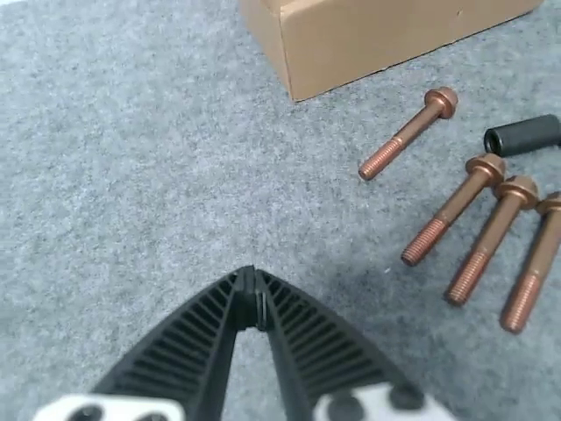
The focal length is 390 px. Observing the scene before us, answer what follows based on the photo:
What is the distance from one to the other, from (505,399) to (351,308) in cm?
7.4

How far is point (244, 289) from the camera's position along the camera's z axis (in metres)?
0.117

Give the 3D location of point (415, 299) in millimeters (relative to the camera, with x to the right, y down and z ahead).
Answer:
(67, 44, 194)

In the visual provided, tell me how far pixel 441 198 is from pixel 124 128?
0.215 m

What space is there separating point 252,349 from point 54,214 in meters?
0.158

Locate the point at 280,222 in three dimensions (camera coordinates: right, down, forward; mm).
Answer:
(0, 7, 227)

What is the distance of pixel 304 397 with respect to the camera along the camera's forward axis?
79 mm

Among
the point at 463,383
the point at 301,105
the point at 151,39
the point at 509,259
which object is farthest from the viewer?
the point at 151,39

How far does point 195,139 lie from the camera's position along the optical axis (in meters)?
0.268

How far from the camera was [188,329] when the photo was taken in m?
0.099

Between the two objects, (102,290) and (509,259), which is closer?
(509,259)

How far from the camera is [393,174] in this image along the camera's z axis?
23.1cm

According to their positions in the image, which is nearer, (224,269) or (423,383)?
(423,383)

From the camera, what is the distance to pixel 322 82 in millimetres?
263

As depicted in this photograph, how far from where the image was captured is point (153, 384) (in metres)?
0.082

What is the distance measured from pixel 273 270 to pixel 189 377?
0.424 ft

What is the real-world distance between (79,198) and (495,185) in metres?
0.248

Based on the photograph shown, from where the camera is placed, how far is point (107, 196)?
10.02 inches

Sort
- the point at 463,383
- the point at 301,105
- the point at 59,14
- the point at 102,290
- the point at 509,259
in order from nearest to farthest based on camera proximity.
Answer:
the point at 463,383 → the point at 509,259 → the point at 102,290 → the point at 301,105 → the point at 59,14

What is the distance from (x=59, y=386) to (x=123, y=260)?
0.070 metres

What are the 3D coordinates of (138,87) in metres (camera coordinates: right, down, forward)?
(-0.107, -0.094, 0.302)

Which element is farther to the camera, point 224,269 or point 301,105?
point 301,105

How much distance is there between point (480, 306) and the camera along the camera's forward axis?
18.8 cm
